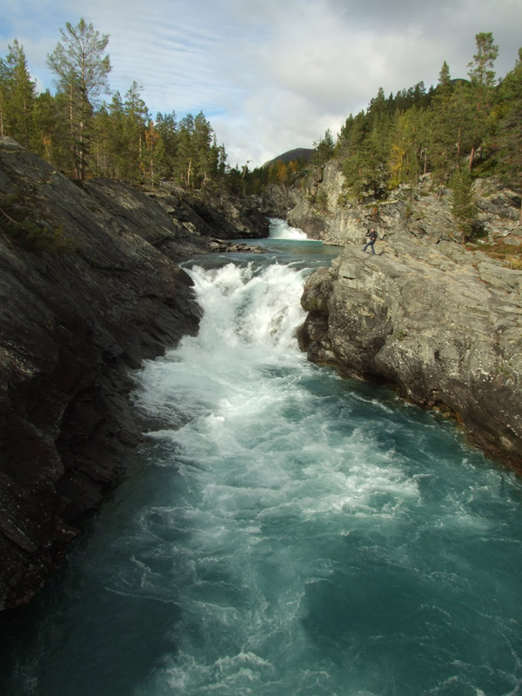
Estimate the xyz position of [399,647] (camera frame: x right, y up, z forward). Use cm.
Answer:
(313, -677, 895)

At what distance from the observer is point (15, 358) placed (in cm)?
1173

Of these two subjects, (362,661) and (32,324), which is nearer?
(362,661)

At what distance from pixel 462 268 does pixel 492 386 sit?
29.1 ft

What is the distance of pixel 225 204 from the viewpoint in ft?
244

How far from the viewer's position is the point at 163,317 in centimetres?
2661

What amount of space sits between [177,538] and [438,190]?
5099cm

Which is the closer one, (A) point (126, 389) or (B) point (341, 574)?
(B) point (341, 574)

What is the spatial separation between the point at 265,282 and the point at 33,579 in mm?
25905

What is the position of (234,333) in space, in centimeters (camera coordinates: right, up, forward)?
(-194, 105, 2903)

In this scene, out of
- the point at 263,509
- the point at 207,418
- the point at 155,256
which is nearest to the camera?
the point at 263,509

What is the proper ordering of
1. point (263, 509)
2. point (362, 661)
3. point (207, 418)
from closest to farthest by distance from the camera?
point (362, 661) → point (263, 509) → point (207, 418)

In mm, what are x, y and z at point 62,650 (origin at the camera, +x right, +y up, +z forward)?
(-4350, -6616, 8672)

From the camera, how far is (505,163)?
37562 mm

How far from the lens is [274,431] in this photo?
56.9ft

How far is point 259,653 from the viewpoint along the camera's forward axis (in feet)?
28.4

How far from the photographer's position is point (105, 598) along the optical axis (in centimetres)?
984

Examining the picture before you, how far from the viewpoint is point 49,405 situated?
1244cm

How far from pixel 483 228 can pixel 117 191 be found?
36.0m

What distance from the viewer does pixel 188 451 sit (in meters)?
15.7

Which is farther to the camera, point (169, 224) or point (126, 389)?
point (169, 224)

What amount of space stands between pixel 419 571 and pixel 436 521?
2164 mm

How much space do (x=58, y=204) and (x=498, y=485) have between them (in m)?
27.9
